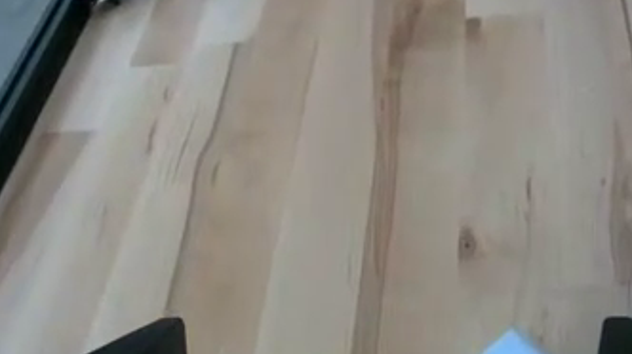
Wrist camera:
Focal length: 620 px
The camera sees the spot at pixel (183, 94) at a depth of 39.1 cm.
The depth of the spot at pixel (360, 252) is 28.8 cm.
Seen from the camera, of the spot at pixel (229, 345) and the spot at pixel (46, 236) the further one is the spot at pixel (46, 236).
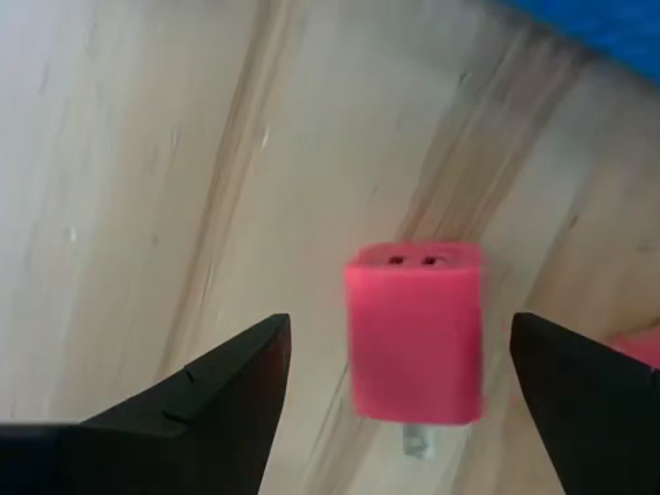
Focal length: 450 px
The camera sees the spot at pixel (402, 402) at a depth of 10.7 cm.
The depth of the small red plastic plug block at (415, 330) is 10.3 cm.
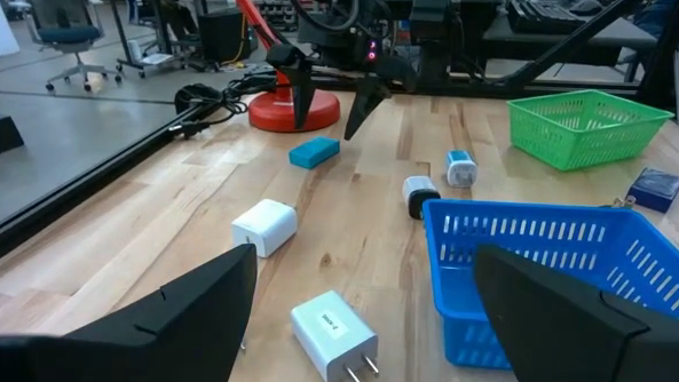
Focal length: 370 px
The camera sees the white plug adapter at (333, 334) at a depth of 21.7 cm.
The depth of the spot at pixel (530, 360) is 8.2 cm.
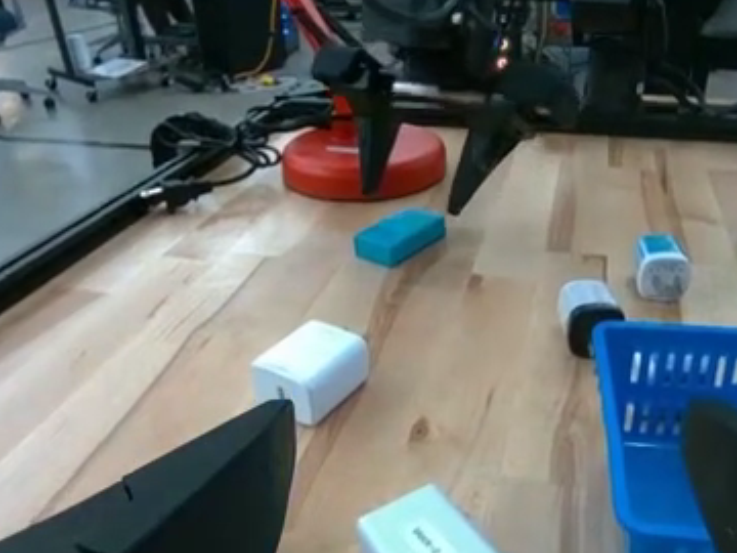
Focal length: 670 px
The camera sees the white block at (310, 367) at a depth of 30.7 cm.
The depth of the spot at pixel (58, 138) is 373.6 cm.
